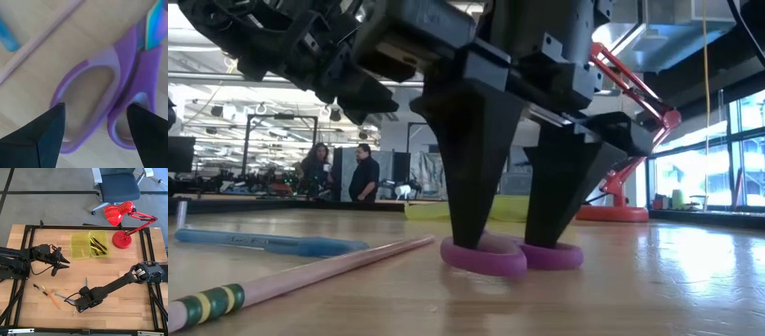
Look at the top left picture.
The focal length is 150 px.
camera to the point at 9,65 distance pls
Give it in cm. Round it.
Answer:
11 cm
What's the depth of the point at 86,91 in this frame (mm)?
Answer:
100 mm
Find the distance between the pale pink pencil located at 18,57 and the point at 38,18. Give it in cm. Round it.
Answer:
3 cm
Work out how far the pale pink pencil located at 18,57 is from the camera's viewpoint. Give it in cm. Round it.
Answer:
10 cm
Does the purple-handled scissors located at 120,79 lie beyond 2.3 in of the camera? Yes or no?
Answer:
yes
